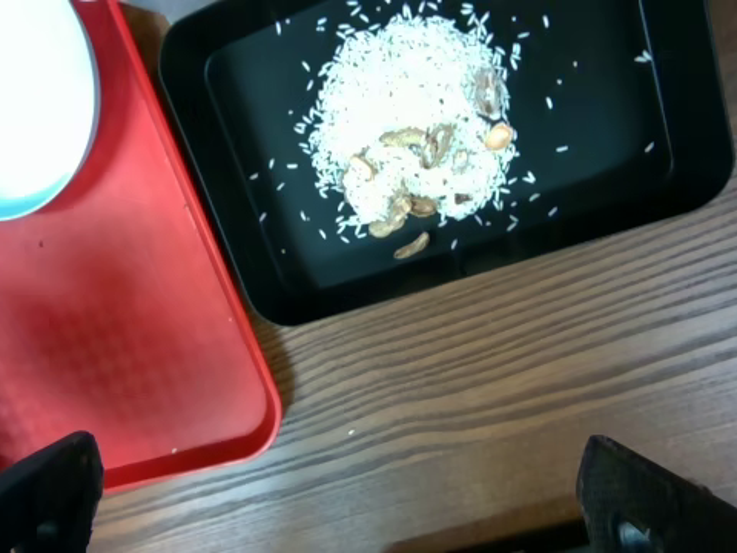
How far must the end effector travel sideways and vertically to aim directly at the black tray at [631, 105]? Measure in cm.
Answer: Centering the claw on the black tray at [631, 105] means moving it 16.3 cm right and 4.3 cm up.
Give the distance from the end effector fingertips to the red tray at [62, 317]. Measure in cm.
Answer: Straight-line range from the fingertips to the red tray at [62, 317]: 35.4 cm.
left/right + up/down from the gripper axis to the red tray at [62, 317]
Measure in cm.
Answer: Aligning the claw with the red tray at [62, 317] in the gripper's own frame takes 21.3 cm left and 11.5 cm down.
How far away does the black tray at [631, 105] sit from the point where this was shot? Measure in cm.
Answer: The black tray at [631, 105] has a depth from the camera of 27.8 cm.
